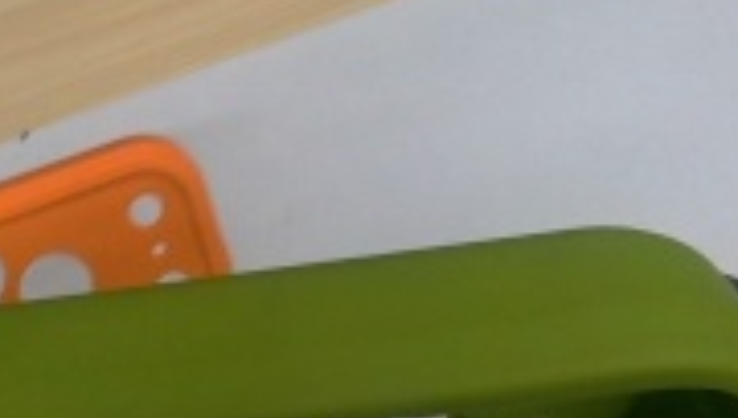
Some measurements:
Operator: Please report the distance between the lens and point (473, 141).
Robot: I'd say 0.351 metres.
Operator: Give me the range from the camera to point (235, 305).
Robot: Estimated at 0.067 metres.
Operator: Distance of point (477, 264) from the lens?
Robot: The depth is 0.072 metres.
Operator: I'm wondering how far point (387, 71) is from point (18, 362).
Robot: 0.307 metres
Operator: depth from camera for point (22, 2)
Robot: Estimated at 0.387 metres.
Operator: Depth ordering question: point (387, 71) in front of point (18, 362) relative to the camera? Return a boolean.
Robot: false
